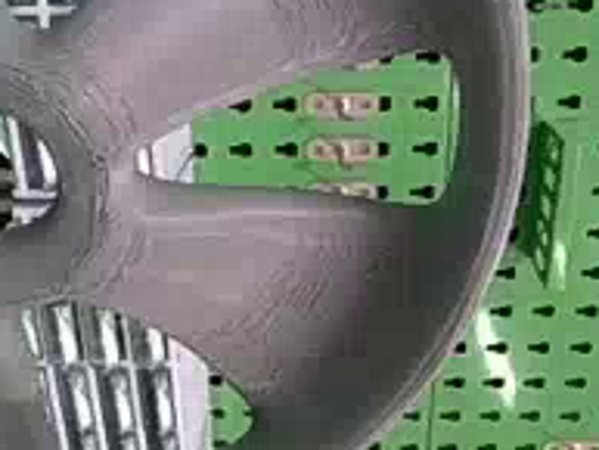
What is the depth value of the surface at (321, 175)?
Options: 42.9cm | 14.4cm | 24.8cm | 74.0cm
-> 74.0cm
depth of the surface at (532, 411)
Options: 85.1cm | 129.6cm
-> 85.1cm
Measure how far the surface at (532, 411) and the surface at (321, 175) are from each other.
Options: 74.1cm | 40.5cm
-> 40.5cm
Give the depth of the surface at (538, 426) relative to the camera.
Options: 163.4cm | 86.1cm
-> 86.1cm
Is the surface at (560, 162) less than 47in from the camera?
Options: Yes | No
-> Yes
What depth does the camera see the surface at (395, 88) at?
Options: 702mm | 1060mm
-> 702mm
